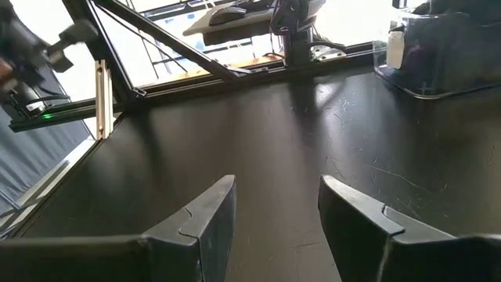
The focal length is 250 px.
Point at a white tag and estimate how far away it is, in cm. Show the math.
Location: (395, 36)
Edges: (393, 67), (397, 31)
Apparent size = √((397 − 393)² + (67 − 31)²) = 36 px
Actual size ≈ 5.1 cm
Distance = focal length × actual size ÷ apparent size = 250 × 5.1 ÷ 36 = 35.4 cm
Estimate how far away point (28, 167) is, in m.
1.804
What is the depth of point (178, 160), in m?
0.335
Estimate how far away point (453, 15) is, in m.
0.278
